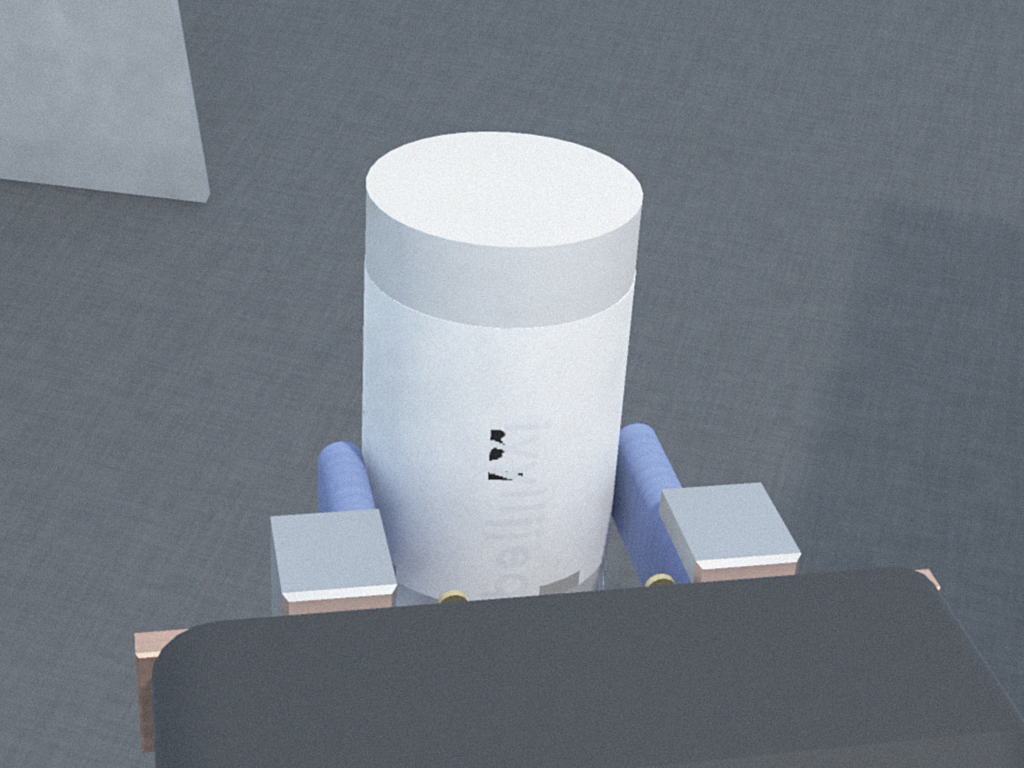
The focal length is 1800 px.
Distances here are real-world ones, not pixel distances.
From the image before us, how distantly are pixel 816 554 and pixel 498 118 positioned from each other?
1.991 ft

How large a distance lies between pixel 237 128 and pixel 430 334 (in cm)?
152.9

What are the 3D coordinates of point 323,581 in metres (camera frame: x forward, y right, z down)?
(0.288, -0.030, 0.032)

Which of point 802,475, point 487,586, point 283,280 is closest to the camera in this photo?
point 487,586

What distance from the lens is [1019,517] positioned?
4.721 feet

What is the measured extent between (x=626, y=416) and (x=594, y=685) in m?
1.259

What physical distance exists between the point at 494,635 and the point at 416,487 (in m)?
0.054

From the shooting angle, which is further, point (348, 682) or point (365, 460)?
point (365, 460)

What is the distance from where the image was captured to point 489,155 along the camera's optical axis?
32.2 cm

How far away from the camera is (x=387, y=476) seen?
323 mm

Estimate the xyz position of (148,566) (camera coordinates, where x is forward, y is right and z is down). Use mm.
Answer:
(1412, -285, 143)

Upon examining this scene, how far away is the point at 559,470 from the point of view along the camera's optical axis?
316 mm

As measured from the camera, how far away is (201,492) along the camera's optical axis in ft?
4.804

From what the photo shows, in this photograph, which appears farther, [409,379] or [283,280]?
[283,280]

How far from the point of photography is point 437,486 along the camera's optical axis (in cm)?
31.6

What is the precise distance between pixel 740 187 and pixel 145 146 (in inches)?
22.08

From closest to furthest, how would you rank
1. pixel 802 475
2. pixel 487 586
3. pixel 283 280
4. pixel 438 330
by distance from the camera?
pixel 438 330, pixel 487 586, pixel 802 475, pixel 283 280

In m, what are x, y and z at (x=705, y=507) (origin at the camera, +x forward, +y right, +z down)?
(0.312, 0.034, 0.021)

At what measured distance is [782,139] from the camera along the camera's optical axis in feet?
5.809

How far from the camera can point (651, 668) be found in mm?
266

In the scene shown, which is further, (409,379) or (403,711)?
(409,379)

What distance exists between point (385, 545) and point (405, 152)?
7.2 centimetres

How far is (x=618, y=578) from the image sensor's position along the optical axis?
140.0 centimetres
